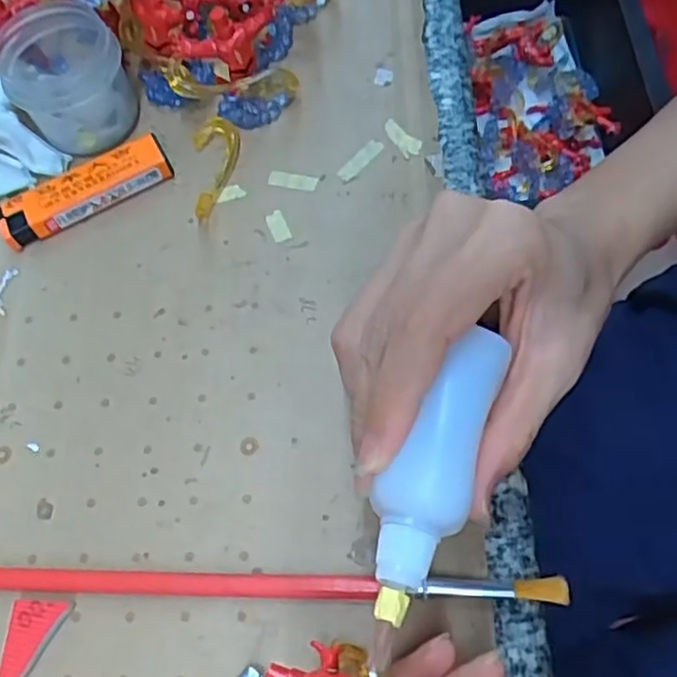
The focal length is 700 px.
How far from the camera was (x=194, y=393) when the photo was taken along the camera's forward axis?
0.897 ft

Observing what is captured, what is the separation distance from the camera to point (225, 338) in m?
0.283

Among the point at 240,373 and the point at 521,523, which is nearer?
the point at 521,523

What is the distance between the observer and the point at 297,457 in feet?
0.849

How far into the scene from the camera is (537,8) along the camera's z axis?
66.8 cm

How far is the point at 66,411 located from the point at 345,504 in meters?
0.119

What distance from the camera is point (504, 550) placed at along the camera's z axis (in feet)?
0.810

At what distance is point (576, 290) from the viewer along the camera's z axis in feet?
0.760

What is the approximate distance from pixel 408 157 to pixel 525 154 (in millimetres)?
296

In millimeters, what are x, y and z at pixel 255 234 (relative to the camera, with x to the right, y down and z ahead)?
(-36, -45, 302)

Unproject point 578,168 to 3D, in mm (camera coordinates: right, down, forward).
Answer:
(200, -141, 587)

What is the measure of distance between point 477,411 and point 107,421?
0.487ft

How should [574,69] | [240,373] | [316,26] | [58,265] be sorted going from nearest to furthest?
[240,373] → [58,265] → [316,26] → [574,69]

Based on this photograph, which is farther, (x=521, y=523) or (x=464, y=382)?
(x=521, y=523)

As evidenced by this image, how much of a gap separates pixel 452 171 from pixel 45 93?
18.8 cm

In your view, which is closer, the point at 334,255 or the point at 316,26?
the point at 334,255

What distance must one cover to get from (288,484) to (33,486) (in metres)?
0.099

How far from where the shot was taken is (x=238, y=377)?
275 millimetres

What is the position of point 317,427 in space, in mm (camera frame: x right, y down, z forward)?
(-8, 33, 262)

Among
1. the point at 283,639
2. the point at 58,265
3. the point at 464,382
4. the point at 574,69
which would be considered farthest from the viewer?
the point at 574,69

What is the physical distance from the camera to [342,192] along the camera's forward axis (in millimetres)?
309

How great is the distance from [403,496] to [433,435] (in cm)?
1.9

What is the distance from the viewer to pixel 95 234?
313mm
